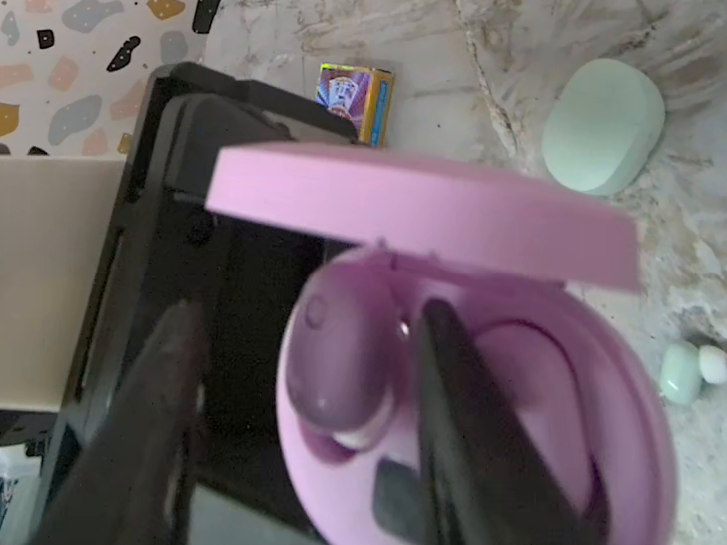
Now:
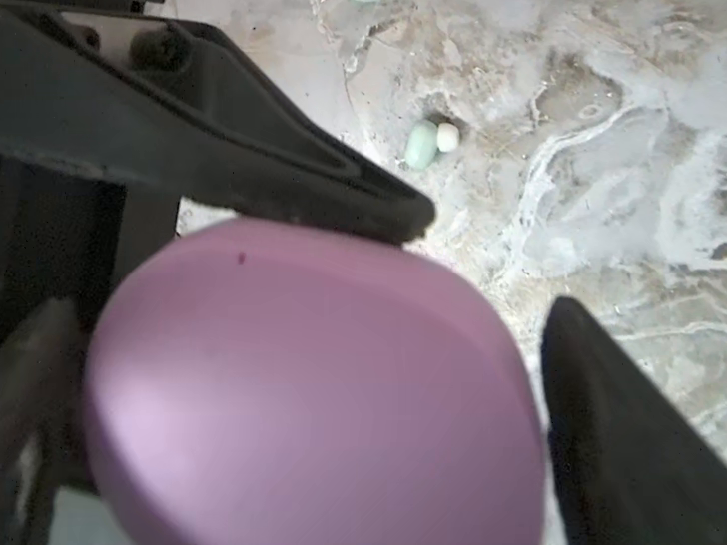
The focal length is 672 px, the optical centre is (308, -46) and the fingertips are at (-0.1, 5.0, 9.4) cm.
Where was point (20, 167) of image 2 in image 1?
[227, 234]
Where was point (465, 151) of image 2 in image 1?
out of view
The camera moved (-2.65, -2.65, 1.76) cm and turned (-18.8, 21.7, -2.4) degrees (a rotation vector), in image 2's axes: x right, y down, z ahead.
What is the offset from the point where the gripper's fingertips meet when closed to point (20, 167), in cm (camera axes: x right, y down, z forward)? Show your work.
Same point in image 1: (227, 234)
Lens distortion: small
With the camera's turn undone = (227, 234) rotated by (18.8, -21.7, 2.4) degrees = (-49, 6)
Disparity in y = 6 − 167 = -161 px
Pixels from centre = 6 − (-46) = 52 px
Depth = (focal length × move down − pixels from centre × move ahead) ÷ disparity = (672 × (-2.65) − 52 × 1.76) ÷ (-161) = (-1780.8 − 91.52) ÷ (-161) = -1872.32 ÷ (-161) = 11.6 cm
Right of the camera ≈ -5.0 cm
Down from the camera ≈ 3.4 cm
Offset = (right, down, depth) − fingertips = (-5.0, 3.4, 11.6) − (-0.1, 5.0, 9.4) = (-4.9, -1.6, 2.2) cm
Would closing now pinch that exact spot? no
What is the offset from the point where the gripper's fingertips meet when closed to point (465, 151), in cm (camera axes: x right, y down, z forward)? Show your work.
Same point in image 1: out of view, so can't triangulate
Depth by eye ≈ 31.4 cm
Right of the camera ≈ 7.4 cm
Down from the camera ≈ 8.6 cm
Offset = (right, down, depth) − fingertips = (7.4, 8.6, 31.4) − (-0.1, 5.0, 9.4) = (7.5, 3.6, 22.0) cm
Would closing now pinch that exact spot? no
